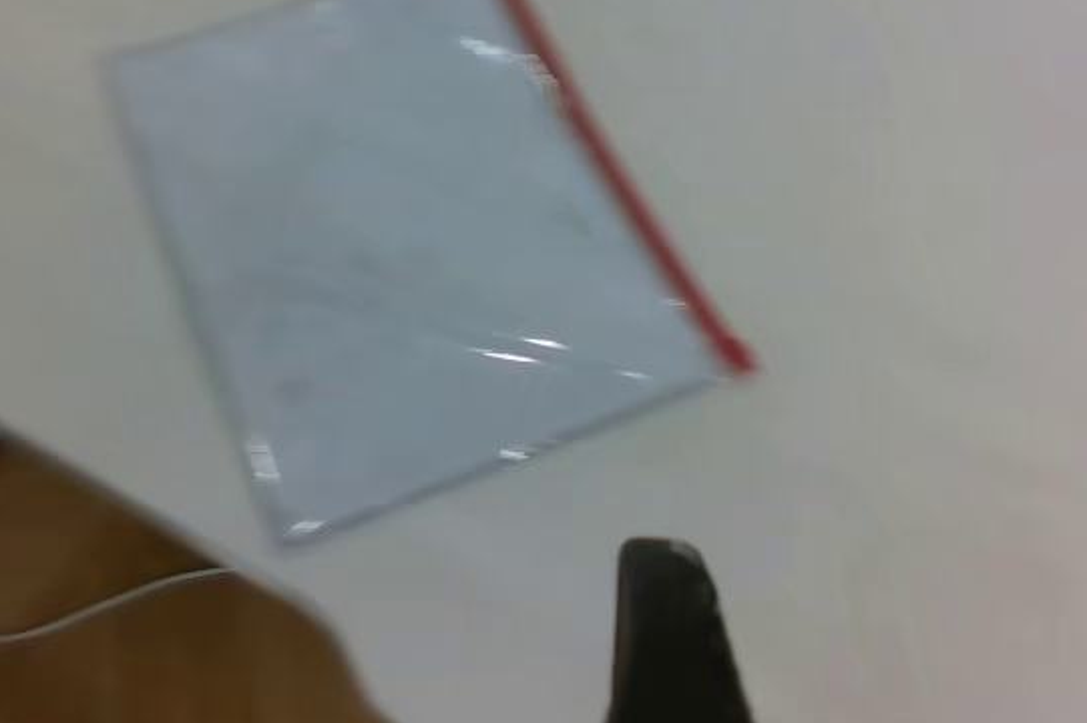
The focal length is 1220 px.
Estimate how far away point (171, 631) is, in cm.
135.5
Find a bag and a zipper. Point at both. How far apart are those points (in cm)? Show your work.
Bag: pixel (384, 219), depth: about 61.9 cm
Zipper: pixel (605, 149), depth: about 64.6 cm
Offset in the image plane: about 12.2 cm
Depth offset = 64.6 - 61.9 = 2.7 cm
Total distance = sqrt(offset in the image plane^2 + depth offset^2) = sqrt(12.2^2 + 2.7^2) = 12.5 cm
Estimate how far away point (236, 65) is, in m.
0.676
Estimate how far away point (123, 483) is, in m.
0.539
